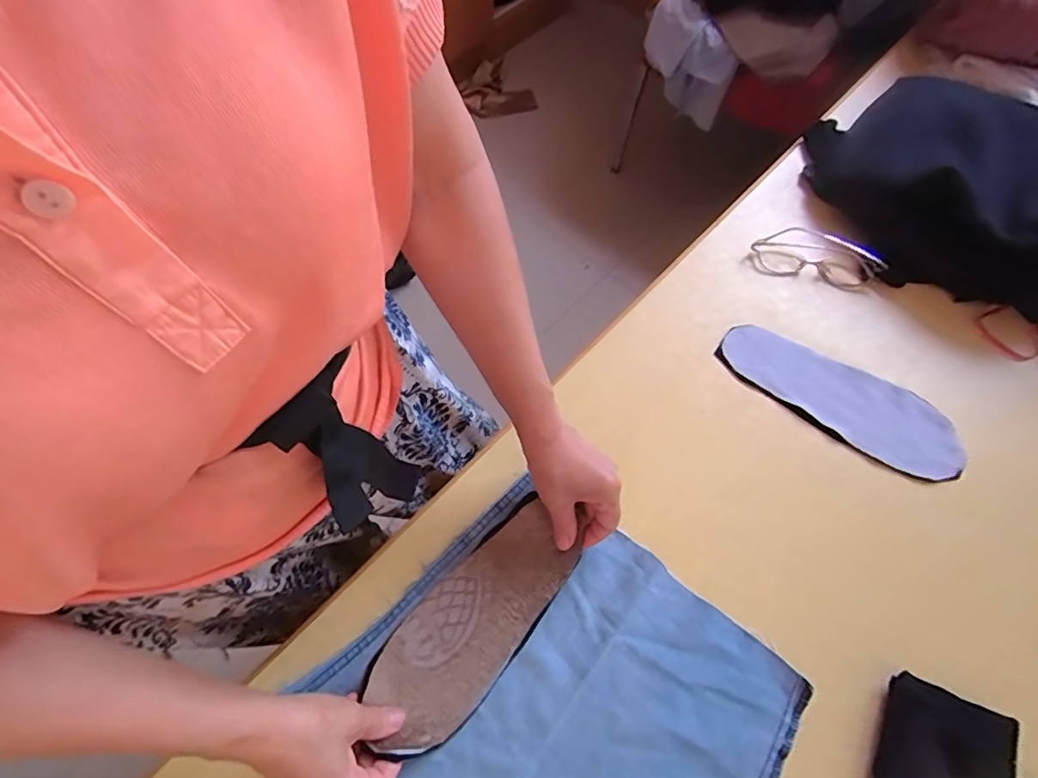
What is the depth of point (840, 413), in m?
0.50
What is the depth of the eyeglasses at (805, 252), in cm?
54.8
